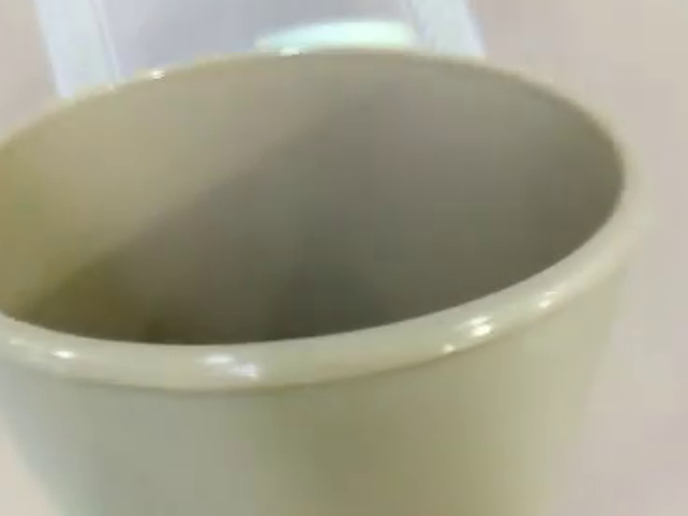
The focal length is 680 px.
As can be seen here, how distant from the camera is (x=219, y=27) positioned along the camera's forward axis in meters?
0.419

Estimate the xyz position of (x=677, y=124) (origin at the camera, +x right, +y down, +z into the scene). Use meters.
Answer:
(0.219, -0.093, 0.406)

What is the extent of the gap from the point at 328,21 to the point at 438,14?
7.0 centimetres

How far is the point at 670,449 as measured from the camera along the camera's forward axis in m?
0.395

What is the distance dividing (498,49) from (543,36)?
32mm

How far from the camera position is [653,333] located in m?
0.399

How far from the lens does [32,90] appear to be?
1.381 feet

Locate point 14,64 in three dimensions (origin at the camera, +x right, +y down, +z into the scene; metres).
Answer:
(-0.227, -0.141, 0.423)

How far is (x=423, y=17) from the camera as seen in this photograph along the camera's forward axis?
415 millimetres

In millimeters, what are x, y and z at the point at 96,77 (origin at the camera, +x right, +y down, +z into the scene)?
(-162, -123, 420)

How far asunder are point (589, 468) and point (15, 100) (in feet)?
1.485

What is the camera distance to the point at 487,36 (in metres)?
0.414

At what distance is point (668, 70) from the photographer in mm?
409

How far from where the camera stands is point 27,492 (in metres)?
0.406

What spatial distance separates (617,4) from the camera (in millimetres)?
413
